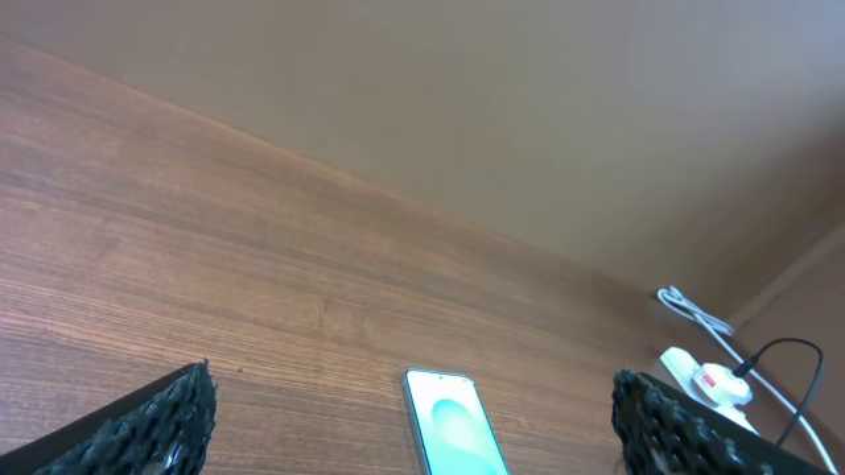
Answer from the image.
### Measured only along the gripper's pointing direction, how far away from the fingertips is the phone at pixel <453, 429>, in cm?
15.5 centimeters

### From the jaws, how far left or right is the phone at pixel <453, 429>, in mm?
right: 23 millimeters

